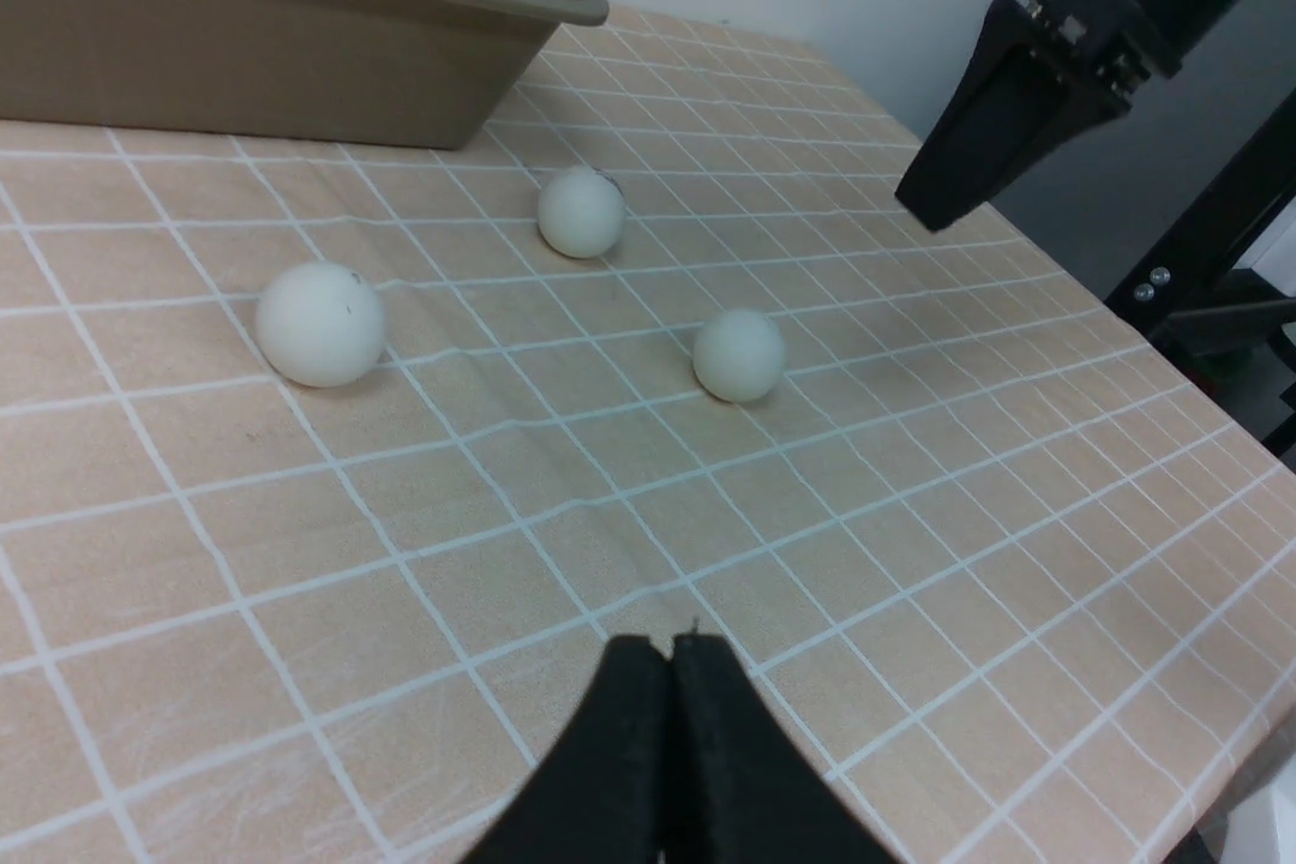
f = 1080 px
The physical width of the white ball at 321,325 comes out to 3.8 centimeters.
